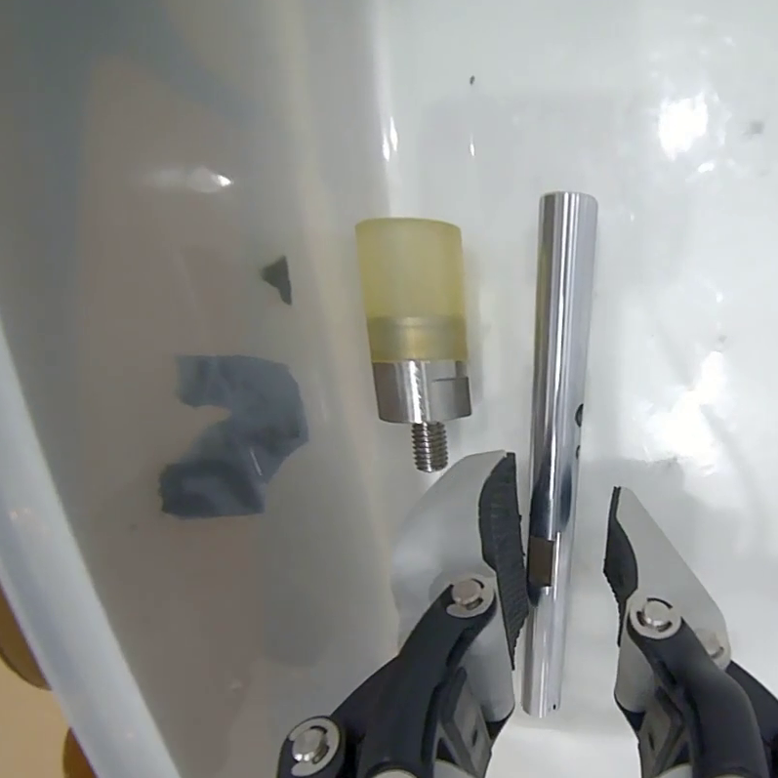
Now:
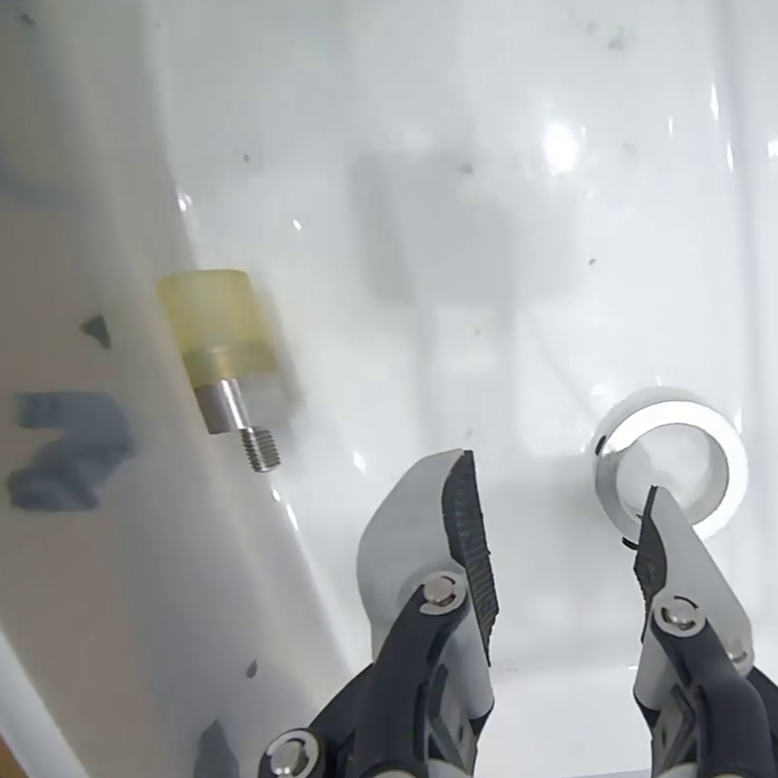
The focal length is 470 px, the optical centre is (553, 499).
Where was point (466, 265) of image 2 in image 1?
[726, 252]
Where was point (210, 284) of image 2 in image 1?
[415, 237]
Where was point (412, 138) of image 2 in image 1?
[691, 81]
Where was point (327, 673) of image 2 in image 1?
hidden
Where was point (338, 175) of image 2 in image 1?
[585, 119]
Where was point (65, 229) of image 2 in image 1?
[258, 139]
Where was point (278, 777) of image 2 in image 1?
on the gripper
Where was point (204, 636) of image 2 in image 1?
[347, 669]
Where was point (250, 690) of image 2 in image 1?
hidden
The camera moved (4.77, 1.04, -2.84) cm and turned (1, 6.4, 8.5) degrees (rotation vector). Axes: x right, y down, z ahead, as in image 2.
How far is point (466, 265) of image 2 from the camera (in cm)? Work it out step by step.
In image 1: (726, 252)
Lens distortion: small
Corrected for the turn = (726, 252) rotated by (-1, -6.4, -8.5) degrees = (632, 251)
Parallax in x = 632 − 466 = 166 px
Pixels from centre = 632 − 553 = 79 px
Depth = (focal length × move right − pixels from centre × move ahead) ÷ parallax = (470 × 4.77 − 79 × (-2.84)) ÷ 166 = (2241.9 − (-224.36)) ÷ 166 = 2466.26 ÷ 166 = 14.9 cm
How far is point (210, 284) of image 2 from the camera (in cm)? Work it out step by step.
In image 1: (415, 237)
Lens distortion: too large to triangulate
Depth by eye ≈ 13.0 cm
